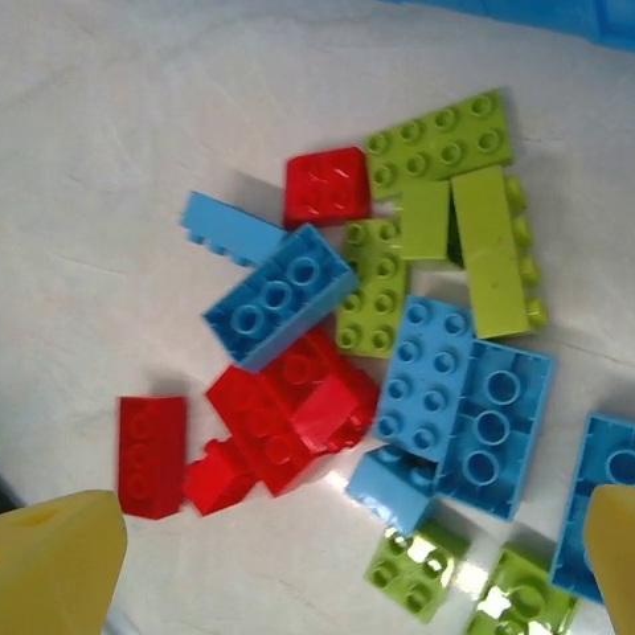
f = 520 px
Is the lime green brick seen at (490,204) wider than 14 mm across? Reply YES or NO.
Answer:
YES
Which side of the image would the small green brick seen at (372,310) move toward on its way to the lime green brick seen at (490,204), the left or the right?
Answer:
right
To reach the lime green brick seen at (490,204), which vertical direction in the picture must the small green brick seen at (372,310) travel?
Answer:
up
